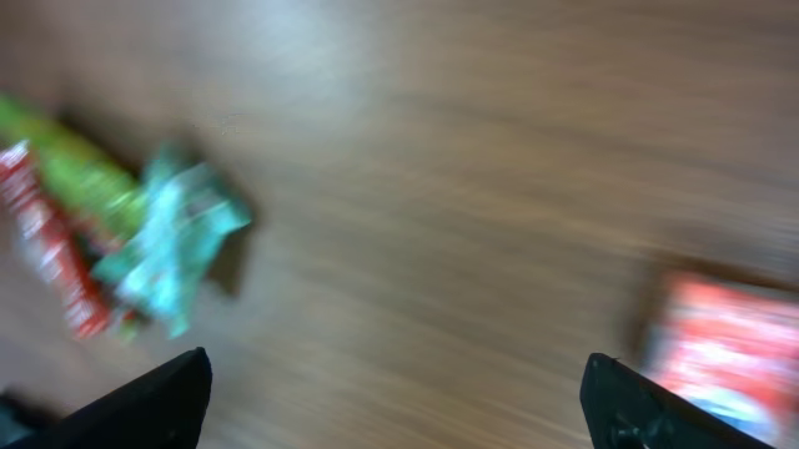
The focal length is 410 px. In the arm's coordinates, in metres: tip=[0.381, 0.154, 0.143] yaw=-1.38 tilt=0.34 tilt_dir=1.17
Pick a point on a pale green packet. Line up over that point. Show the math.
Pale green packet: at (156, 270)
Going straight down, the gripper lands at: (471, 222)
Gap right in the image ≈ -0.222 m
Gap up in the image ≈ -0.048 m
Image right, in the arm's axes = (cos(yaw), sin(yaw)) = (cos(-1.38), sin(-1.38)) = (0.190, -0.982)
Image up, in the arm's axes = (-sin(yaw), cos(yaw)) = (0.982, 0.190)
Move = gap right × image right + gap up × image up = -0.222 × (0.190, -0.982) + (-0.048) × (0.982, 0.190) = (-0.089, 0.209) m
New position = tip + move = (0.381, 0.154) + (-0.089, 0.209) = (0.292, 0.363) m
Length of the move = √((-0.089)² + 0.209²) = 0.227 m
Lined up before moving (within 0.02 m)? 0.227 ≥ 0.02, so no
